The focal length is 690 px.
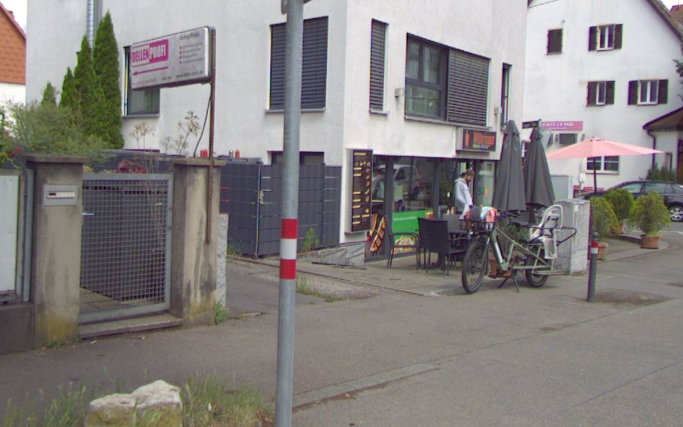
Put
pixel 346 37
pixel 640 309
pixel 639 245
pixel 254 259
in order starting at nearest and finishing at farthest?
pixel 640 309 < pixel 254 259 < pixel 346 37 < pixel 639 245

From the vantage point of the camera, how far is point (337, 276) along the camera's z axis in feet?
32.2

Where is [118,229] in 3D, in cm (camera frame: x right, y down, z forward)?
(-227, 17, 682)

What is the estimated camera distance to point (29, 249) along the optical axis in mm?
5163

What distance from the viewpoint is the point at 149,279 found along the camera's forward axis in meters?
6.50

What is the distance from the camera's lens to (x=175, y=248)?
6432 mm

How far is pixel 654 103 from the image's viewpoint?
33909 millimetres

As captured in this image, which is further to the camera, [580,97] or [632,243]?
[580,97]

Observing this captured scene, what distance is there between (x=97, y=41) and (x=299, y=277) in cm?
956

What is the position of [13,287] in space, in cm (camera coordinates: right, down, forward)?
(-256, 57, 509)

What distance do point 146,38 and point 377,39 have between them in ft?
24.4

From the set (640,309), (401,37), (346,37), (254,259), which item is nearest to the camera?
(640,309)

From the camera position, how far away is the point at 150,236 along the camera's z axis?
618 centimetres

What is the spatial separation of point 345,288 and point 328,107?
4.74m

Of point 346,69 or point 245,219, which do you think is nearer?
point 245,219

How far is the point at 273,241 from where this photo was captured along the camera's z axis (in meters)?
11.3

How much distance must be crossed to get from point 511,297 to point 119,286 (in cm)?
505

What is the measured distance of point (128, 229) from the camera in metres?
6.73

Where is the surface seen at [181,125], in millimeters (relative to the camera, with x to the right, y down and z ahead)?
(-3598, -1916, 15211)

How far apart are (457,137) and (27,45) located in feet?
39.6

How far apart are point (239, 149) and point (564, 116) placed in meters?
25.5

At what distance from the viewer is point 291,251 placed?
38.6 feet

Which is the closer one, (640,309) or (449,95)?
(640,309)
